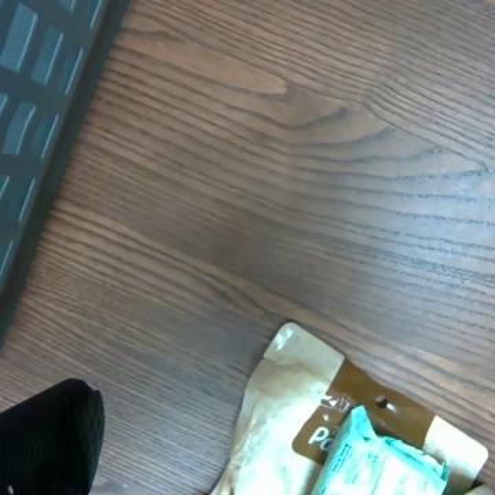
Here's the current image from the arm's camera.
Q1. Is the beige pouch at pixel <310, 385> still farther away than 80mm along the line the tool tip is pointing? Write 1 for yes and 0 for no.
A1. 1

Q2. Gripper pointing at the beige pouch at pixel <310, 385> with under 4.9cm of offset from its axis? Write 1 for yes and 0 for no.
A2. 0

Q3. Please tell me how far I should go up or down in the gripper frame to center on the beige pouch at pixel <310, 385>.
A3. 119mm down

